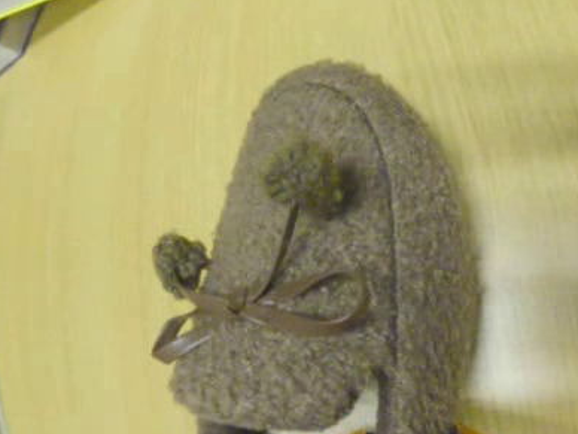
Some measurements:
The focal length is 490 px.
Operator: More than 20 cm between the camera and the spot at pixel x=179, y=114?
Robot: Yes
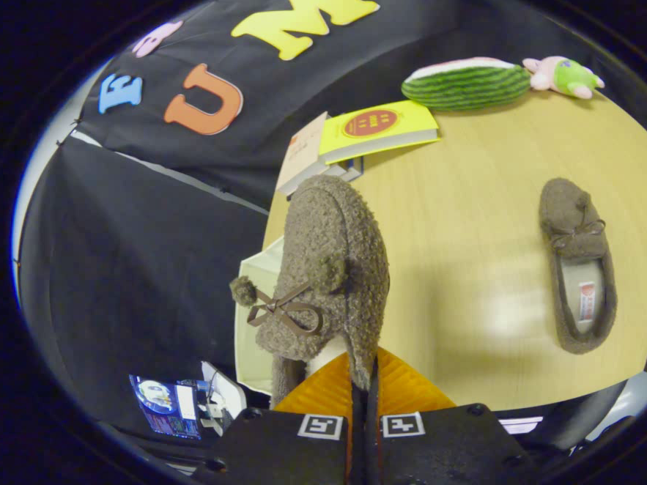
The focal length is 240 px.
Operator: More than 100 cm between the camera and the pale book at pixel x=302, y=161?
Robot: No
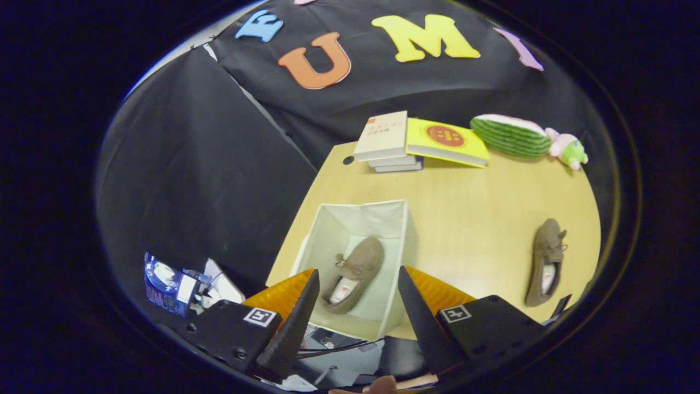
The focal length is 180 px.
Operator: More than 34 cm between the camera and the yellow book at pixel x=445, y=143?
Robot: Yes
